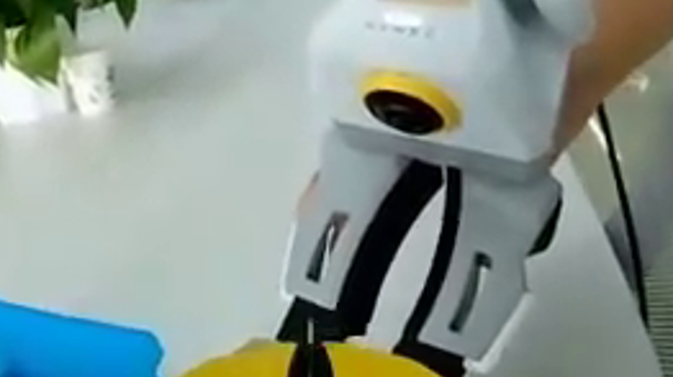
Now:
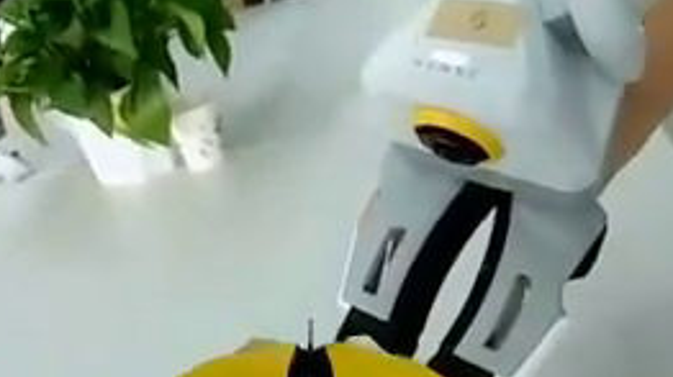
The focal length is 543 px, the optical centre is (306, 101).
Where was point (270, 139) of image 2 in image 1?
[165, 97]
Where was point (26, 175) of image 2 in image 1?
out of view
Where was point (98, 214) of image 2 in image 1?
out of view
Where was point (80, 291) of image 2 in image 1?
out of view
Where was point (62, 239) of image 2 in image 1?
out of view
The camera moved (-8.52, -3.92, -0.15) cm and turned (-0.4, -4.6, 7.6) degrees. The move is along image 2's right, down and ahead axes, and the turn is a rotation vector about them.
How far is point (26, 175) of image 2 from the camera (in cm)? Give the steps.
In image 1: out of view, so can't triangulate
Depth ≈ 81.4 cm
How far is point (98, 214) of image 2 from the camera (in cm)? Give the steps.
In image 1: out of view, so can't triangulate
Depth ≈ 61.7 cm
